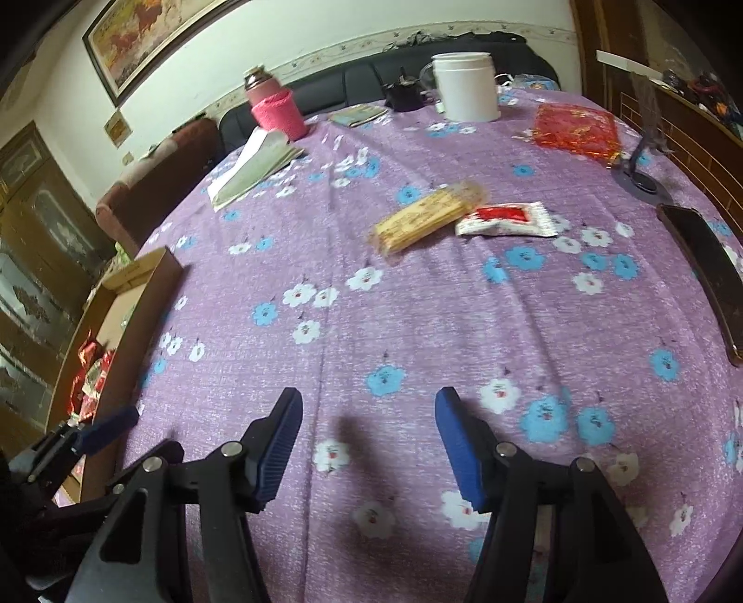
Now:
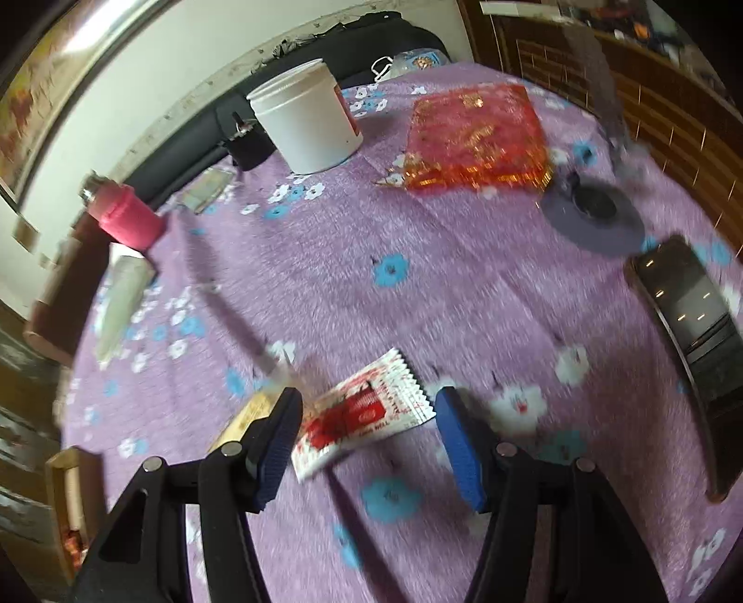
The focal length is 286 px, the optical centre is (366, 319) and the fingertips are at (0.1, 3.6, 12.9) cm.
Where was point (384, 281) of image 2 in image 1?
[519, 174]
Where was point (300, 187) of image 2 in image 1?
[455, 126]
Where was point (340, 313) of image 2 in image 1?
[492, 178]
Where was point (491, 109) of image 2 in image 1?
[589, 123]
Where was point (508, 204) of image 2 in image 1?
[591, 166]
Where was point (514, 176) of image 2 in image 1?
[597, 153]
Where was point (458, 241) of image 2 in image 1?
[562, 170]
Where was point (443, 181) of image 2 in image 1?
[556, 144]
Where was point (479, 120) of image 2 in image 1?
[581, 125]
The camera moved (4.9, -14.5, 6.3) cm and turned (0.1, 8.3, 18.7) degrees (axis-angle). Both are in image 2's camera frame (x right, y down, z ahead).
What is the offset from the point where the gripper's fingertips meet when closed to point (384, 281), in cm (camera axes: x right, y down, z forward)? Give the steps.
Match in image 1: (519, 174)
Lens distortion: too large to triangulate
Depth ≈ 16.3 cm
Right of the camera = (x − centre x) × depth / focal length = (384 − 366) × 16.3 / 286 = 1.0 cm
Down from the camera = (y − centre y) × depth / focal length = (281 − 319) × 16.3 / 286 = -2.2 cm
From the fingertips = (right, down, depth) − fingertips = (1.0, -2.2, 16.3) − (0.1, 3.6, 12.9) = (0.9, -5.8, 3.4) cm
Between the fingers? no
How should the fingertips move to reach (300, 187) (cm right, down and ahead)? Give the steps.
Match in image 1: (455, 126)
Lens distortion: too large to triangulate
Depth ≈ 24.7 cm
Right of the camera ≈ -6.4 cm
Down from the camera ≈ -12.7 cm
From the fingertips = (right, down, depth) − fingertips = (-6.4, -12.7, 24.7) − (0.1, 3.6, 12.9) = (-6.5, -16.3, 11.8) cm
Between the fingers? no
